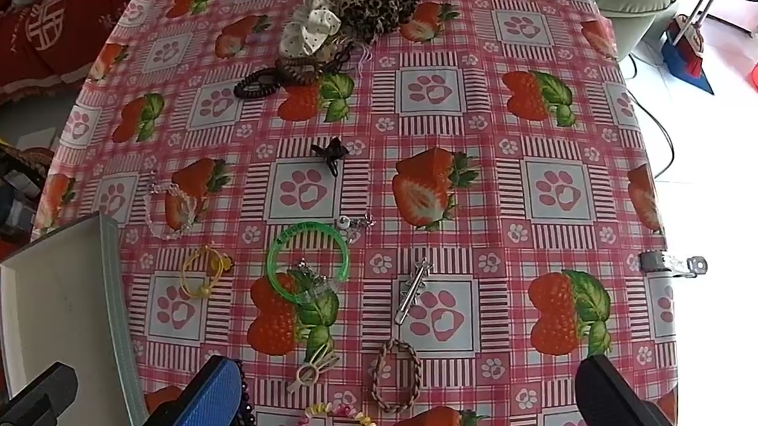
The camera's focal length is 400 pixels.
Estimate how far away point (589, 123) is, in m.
0.409
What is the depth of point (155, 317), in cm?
34.5
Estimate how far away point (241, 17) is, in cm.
47.7
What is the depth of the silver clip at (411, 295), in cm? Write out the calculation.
Actual span ~ 6.3 cm
Opposite edges: (399, 325), (427, 260)
Span in pixels = sqrt((427 - 399)**2 + (325 - 260)**2) = 71 px
Depth = focal length * actual span / span in pixels = 400 * 6.3 / 71 = 35.5 cm
